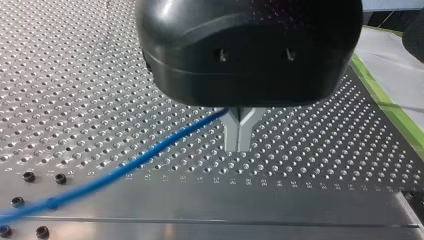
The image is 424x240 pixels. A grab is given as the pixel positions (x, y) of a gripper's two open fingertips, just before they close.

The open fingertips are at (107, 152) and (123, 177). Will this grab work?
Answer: No

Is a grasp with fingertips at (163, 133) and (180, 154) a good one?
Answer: Yes

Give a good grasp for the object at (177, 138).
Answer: [[151, 142], [167, 161]]

